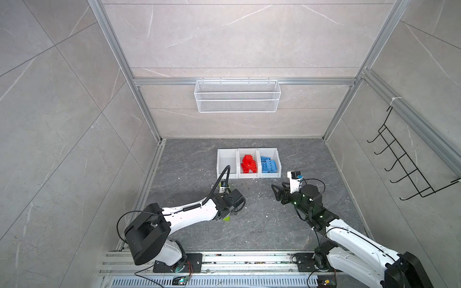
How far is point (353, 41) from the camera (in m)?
0.812
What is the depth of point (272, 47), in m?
0.821
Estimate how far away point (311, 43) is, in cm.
81.4
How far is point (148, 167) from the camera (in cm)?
114.1
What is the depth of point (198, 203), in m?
0.554
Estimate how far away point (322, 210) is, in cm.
65.7
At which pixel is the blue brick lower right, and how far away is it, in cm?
(269, 165), 101.3 cm
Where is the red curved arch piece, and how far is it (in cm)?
(248, 163), 101.2 cm
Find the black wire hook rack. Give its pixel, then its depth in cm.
(384, 131), 79.5 cm
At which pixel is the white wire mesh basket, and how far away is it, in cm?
(210, 98), 90.3 cm
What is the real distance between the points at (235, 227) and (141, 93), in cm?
90.0
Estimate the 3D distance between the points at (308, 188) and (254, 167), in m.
0.414
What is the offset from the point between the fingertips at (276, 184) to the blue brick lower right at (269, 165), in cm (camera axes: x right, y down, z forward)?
0.0, -7.3, 18.3
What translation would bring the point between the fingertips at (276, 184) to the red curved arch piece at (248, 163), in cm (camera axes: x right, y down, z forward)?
-12.1, -8.6, 18.3
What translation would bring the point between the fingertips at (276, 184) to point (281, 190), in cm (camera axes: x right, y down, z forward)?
-0.6, 1.1, -9.8
